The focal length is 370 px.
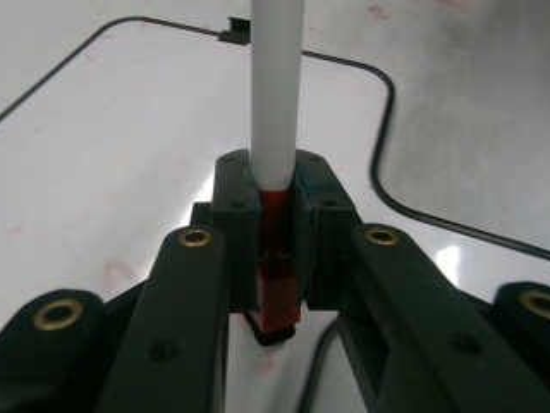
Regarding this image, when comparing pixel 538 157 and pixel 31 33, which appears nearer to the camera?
pixel 538 157

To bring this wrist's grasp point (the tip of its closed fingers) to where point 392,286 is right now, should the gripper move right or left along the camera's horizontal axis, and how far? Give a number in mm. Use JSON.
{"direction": "right", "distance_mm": 21}

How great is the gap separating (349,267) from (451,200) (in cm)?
9.4

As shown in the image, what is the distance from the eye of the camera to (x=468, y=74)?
0.196 m

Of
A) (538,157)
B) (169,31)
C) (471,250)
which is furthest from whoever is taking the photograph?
(169,31)

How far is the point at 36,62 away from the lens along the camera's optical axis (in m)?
0.186

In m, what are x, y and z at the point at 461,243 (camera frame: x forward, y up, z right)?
(0.132, -0.013, 0.063)

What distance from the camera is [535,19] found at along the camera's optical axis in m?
0.233

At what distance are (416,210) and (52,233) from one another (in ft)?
0.424

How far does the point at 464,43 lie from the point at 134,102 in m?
0.180

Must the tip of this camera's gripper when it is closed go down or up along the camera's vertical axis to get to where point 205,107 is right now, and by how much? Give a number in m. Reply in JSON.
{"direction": "up", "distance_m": 0.040}

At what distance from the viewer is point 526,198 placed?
0.149 metres

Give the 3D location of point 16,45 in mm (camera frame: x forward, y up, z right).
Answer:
(195, 89, -144)

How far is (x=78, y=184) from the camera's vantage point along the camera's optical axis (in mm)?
137

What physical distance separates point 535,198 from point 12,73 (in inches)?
9.66

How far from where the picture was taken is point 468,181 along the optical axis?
153mm

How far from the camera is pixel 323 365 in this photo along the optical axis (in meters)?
0.108

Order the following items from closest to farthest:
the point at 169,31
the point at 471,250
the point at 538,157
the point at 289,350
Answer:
1. the point at 289,350
2. the point at 471,250
3. the point at 538,157
4. the point at 169,31

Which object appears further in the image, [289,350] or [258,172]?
[289,350]

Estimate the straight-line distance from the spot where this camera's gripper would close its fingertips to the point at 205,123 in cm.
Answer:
6.7

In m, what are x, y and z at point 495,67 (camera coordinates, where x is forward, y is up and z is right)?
(0.201, 0.072, 0.114)

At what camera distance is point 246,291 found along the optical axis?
0.078 meters

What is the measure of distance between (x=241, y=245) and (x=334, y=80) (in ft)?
0.436

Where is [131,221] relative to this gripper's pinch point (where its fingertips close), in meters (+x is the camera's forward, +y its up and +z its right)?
(0.022, -0.010, -0.048)

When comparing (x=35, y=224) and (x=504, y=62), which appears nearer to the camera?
(x=35, y=224)

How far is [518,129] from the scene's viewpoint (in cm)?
17.3

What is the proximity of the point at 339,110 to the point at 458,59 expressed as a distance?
0.084 metres
